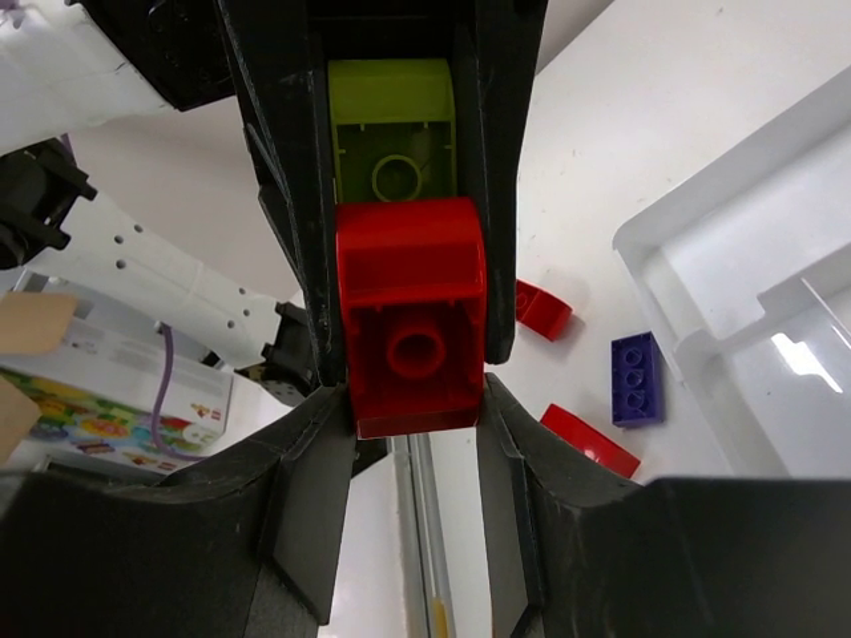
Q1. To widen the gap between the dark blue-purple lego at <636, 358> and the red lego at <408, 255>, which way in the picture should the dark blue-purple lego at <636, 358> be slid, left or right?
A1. right

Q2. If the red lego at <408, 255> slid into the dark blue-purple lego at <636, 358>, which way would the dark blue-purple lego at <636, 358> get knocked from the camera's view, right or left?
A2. right

